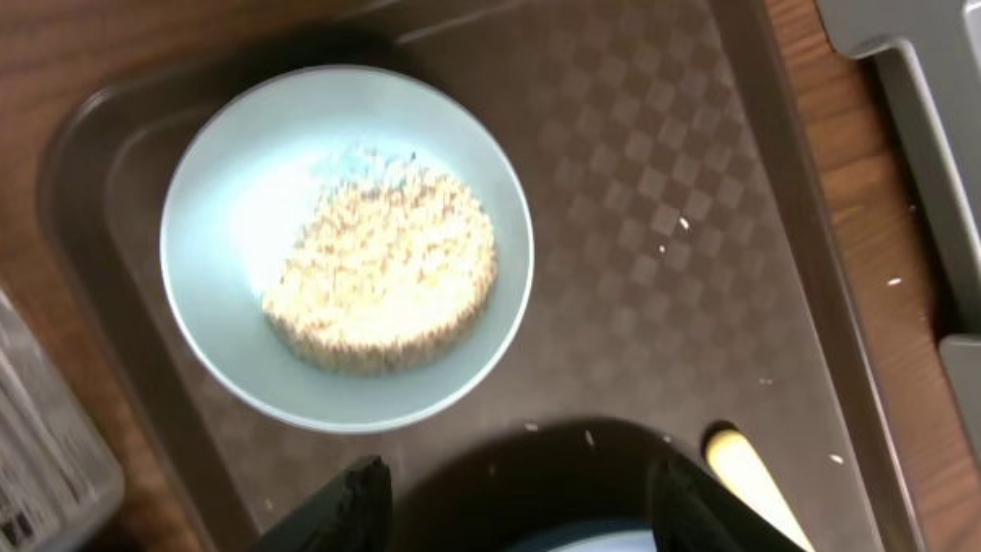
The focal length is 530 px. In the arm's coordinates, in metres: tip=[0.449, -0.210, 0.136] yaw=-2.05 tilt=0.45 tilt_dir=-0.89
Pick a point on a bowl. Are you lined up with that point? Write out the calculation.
Bowl: at (321, 113)
Going straight down, the gripper lands at: (462, 376)
Offset right in the image ≈ -0.050 m
Offset up in the image ≈ 0.094 m
Image right, in the arm's axes = (cos(yaw), sin(yaw)) = (cos(-2.05), sin(-2.05)) = (-0.461, -0.887)
Image up, in the arm's axes = (-sin(yaw), cos(yaw)) = (0.887, -0.461)
Move = offset right * image right + offset up * image up = -0.050 * (-0.461, -0.887) + 0.094 * (0.887, -0.461) = (0.106, 0.001) m
Target = tip + move = (0.449, -0.210) + (0.106, 0.001) = (0.555, -0.209) m
Length of the move = sqrt(0.106^2 + 0.001^2) = 0.106 m
Lined up (within 0.02 m)? 0.106 >= 0.02, so no
